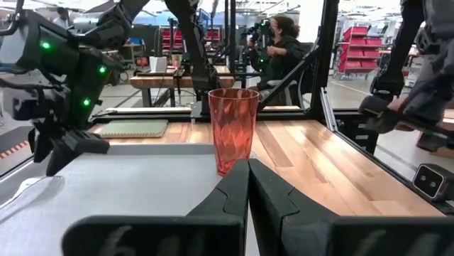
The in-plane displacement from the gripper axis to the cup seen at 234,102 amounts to 0.2 cm to the left and 3.2 cm down.
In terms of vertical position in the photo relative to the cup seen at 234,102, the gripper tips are further down.
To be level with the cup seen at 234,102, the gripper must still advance 27.6 cm.
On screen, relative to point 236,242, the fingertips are higher.
